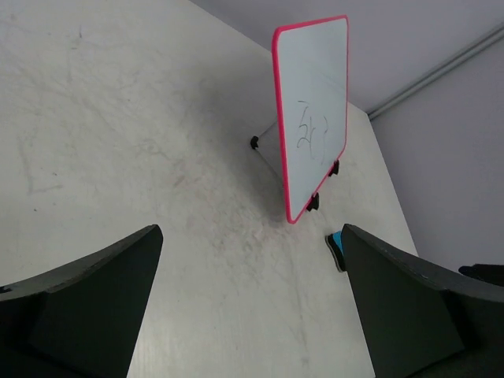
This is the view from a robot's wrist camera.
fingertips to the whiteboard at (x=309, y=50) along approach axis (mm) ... 367
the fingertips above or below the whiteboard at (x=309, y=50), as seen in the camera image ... below
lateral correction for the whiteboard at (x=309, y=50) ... right
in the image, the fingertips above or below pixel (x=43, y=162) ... below
